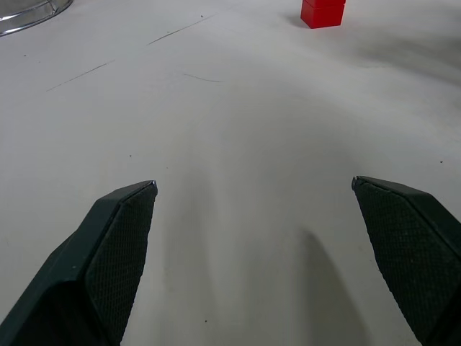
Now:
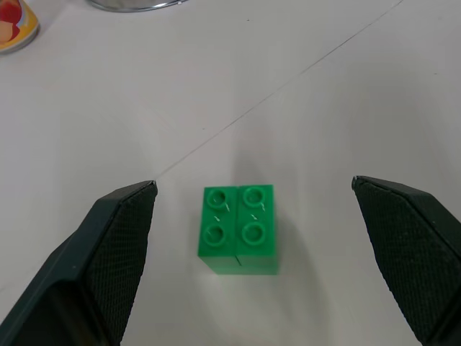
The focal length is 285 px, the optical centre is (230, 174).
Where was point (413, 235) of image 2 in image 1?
on the gripper
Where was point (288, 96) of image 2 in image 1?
[55, 99]
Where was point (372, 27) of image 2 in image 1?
[155, 49]
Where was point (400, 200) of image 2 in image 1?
on the gripper
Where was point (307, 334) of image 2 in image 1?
out of view
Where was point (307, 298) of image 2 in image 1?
out of view
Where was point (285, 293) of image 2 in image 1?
out of view
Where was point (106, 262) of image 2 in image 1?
on the gripper
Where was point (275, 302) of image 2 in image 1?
out of view
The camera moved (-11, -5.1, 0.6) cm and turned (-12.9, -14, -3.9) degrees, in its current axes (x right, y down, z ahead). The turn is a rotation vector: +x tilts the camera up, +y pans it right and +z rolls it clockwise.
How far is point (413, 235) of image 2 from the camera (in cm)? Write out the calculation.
Match in image 1: it moves with the camera, so can't triangulate
Estimated depth ≈ 6.9 cm
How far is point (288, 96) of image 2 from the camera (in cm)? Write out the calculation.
Match in image 1: (55, 99)
Lens distortion: small
With the camera's turn undone = (55, 99) rotated by (12.9, 14, 3.9) degrees = (137, 28)
Shift in x = 137 - 288 = -151 px
Pixels from centre = 137 - 230 = -93 px
Depth = (focal length * move right - pixels from centre * move ahead) / shift = (285 * (-11) - (-93) * 0.6) / (-151) = (-3135 - (-55.8)) / (-151) = -3079.2 / (-151) = 20.4 cm
